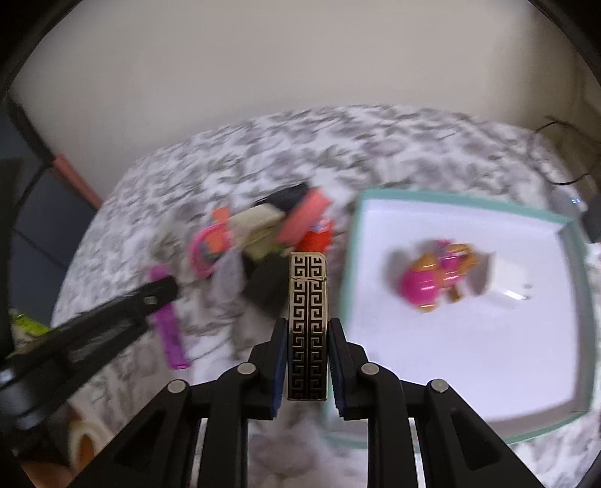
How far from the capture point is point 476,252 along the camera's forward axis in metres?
0.190

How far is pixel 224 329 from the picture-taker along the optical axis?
230 mm

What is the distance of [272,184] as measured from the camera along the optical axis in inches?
12.36

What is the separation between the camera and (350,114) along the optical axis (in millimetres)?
362

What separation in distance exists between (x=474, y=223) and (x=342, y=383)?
0.767ft

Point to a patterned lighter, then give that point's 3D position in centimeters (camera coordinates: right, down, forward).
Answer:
(307, 327), at (0.1, 3.2, 11.6)

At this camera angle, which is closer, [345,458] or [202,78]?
[345,458]

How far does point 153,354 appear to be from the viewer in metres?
0.237

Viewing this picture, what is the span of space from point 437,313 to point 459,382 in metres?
0.067

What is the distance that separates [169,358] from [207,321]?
0.331 feet

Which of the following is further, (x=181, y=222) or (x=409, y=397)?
(x=181, y=222)

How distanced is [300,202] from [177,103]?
55.8 centimetres

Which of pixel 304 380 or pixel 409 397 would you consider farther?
pixel 304 380

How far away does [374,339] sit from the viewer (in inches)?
7.28

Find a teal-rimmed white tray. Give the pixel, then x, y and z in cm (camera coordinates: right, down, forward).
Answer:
(349,263), at (3.8, -0.1, 19.5)

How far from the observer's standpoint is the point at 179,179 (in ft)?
1.379

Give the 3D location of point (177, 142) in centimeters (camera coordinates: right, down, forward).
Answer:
(-39.0, -37.3, 55.8)

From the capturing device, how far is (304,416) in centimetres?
17.0

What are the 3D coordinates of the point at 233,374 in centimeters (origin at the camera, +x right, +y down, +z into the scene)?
(-2.6, 4.0, 7.4)
